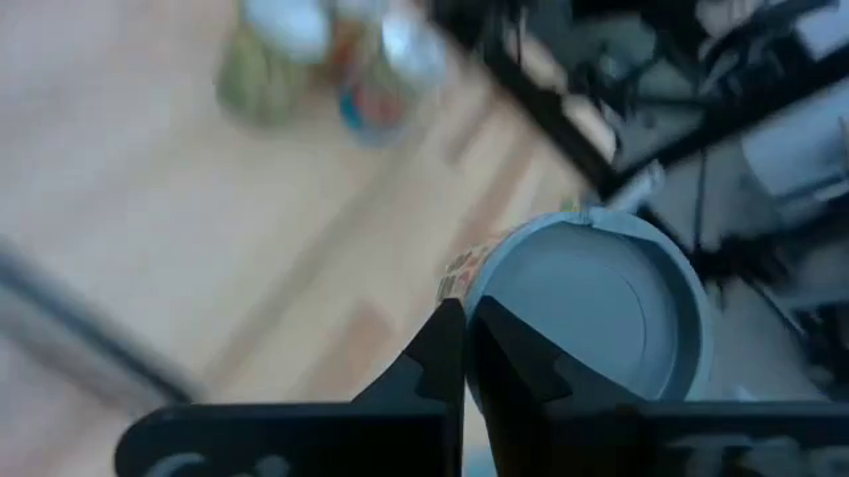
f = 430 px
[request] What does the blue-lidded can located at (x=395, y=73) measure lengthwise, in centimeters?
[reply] 12.0 cm
